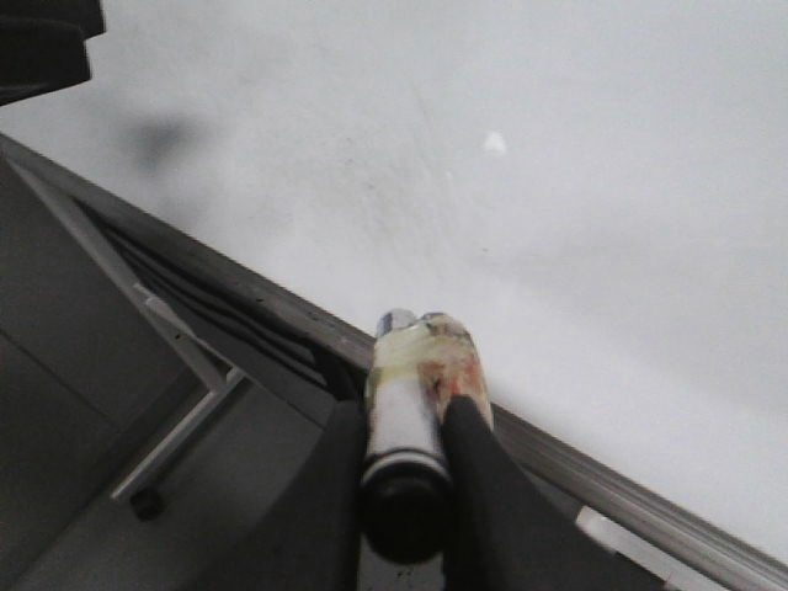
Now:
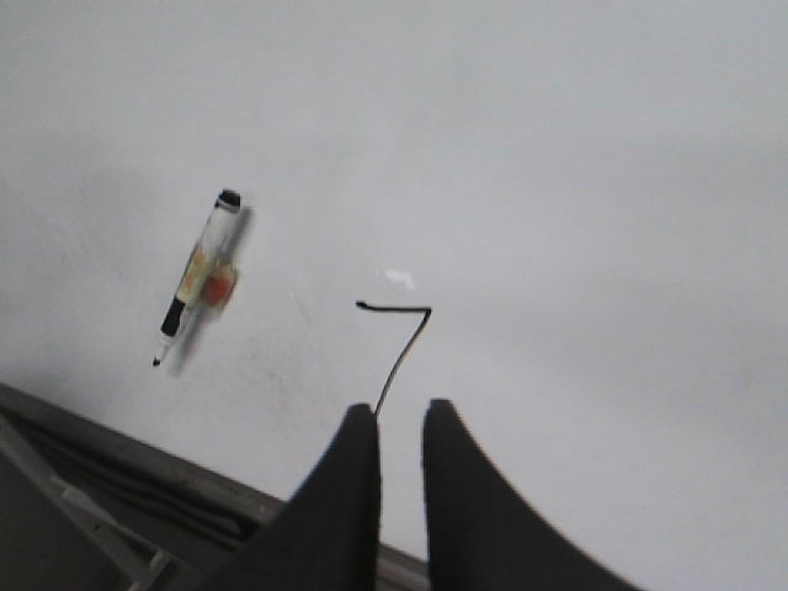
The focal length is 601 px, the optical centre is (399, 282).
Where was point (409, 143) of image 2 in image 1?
out of view
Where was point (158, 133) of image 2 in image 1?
out of view
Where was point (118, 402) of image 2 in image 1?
[192, 202]
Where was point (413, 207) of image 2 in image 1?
out of view
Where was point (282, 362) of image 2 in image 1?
[384, 170]
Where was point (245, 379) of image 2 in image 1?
[336, 188]
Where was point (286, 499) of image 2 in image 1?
[372, 334]
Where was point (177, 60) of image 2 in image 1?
out of view
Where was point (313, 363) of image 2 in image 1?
[424, 175]
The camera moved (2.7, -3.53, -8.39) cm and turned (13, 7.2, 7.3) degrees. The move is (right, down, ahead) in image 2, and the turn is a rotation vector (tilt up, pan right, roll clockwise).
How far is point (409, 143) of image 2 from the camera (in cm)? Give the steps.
In image 1: out of view, so can't triangulate
Depth ≈ 34.4 cm
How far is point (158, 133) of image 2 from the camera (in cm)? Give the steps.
In image 1: out of view, so can't triangulate
Depth ≈ 45.2 cm
